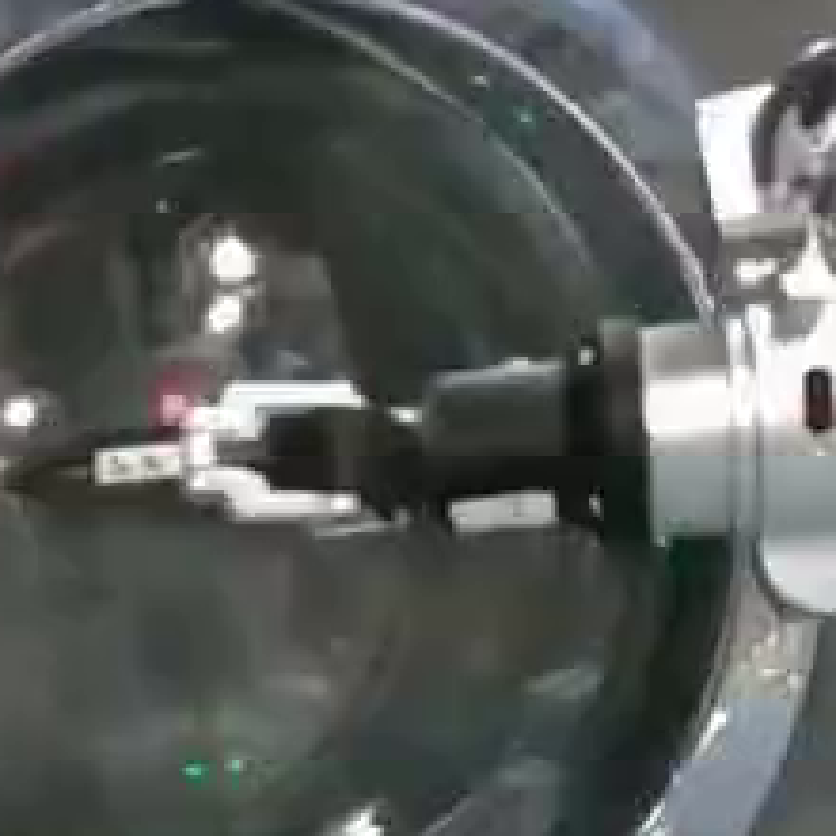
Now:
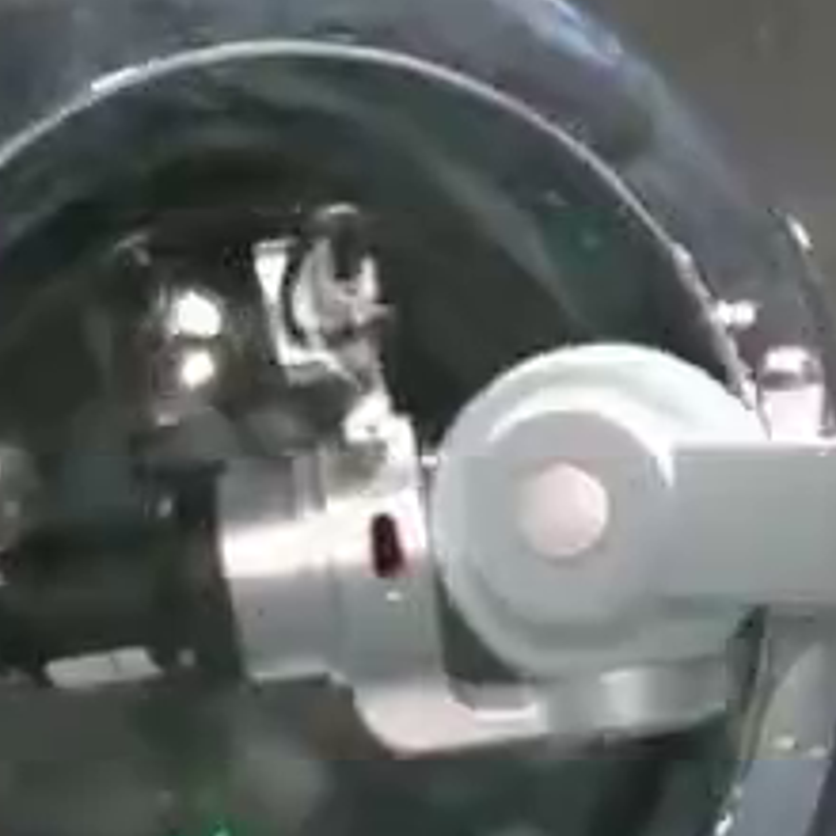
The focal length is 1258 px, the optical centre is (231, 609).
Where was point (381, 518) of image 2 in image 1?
moved
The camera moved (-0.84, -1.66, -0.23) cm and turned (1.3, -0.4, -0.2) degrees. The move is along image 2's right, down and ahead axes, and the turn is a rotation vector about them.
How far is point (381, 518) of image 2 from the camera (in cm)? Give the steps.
Same point in image 1: it moved, so can't triangulate
Estimated depth: about 34.9 cm
